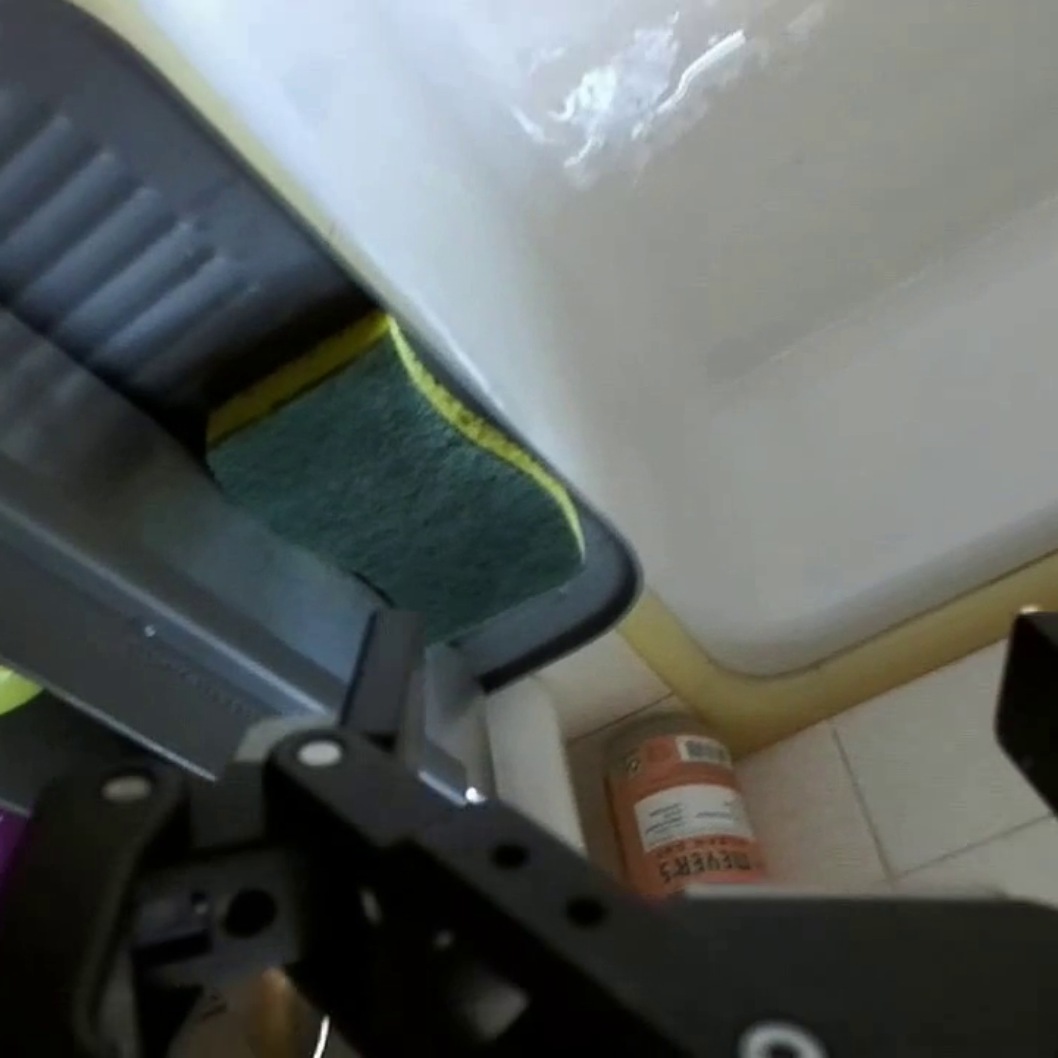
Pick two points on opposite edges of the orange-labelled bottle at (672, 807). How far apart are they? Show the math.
Physical size ≈ 6.8 cm
Edges: (610, 824), (739, 789)
Apparent size = sqrt((739 - 610)^2 + (824 - 789)^2) = 134 px
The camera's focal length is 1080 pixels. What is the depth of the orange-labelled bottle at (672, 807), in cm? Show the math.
Depth = focal length * physical size / apparent size = 1080 * 6.8 / 134 = 54.8 cm
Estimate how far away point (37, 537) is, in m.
0.259
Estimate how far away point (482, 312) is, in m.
0.440
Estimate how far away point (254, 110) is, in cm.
34.5
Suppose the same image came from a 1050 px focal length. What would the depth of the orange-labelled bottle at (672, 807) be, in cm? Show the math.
Depth = focal length * physical size / apparent size = 1050 * 6.8 / 134 = 53.3 cm
